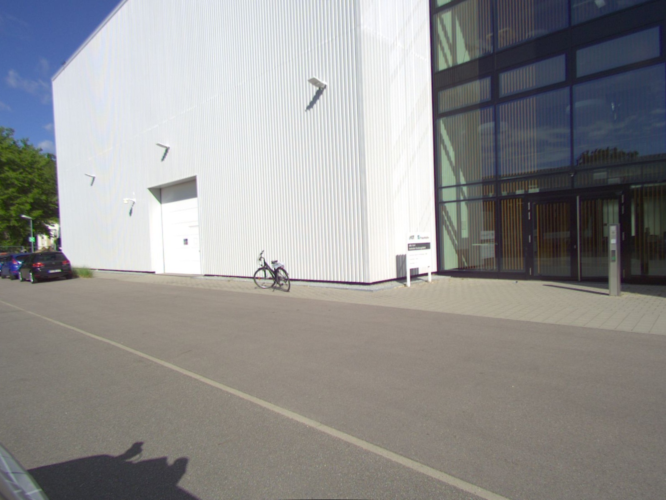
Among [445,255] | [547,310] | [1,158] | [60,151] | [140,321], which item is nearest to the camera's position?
[547,310]

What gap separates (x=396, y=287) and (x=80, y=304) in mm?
9034

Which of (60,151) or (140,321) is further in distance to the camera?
(60,151)

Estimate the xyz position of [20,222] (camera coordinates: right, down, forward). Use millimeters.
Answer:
(-32596, -2801, 42964)

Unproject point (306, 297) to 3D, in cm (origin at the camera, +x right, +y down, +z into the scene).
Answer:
(-69, 117, 1065)

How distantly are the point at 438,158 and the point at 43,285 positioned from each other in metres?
18.8

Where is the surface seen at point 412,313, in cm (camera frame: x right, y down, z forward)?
(150, 117, 785)

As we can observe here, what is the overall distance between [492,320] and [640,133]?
24.6 feet

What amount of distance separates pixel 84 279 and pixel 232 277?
32.1 feet

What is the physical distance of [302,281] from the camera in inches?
544

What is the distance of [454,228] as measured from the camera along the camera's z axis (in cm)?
1550

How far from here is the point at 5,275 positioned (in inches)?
960

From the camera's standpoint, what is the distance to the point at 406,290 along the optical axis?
1120 centimetres

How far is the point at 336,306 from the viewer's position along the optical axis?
9.10 m

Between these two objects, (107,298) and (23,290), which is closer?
(107,298)

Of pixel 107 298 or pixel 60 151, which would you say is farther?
pixel 60 151

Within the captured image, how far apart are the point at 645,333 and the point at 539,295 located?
364cm

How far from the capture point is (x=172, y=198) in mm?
20916

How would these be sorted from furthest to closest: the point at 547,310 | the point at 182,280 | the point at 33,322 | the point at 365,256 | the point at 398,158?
the point at 182,280
the point at 398,158
the point at 365,256
the point at 33,322
the point at 547,310

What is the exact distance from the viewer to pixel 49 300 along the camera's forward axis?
45.0ft

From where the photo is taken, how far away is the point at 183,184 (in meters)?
20.2

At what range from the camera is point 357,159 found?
11.8 metres

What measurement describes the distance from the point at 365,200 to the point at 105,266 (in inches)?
826
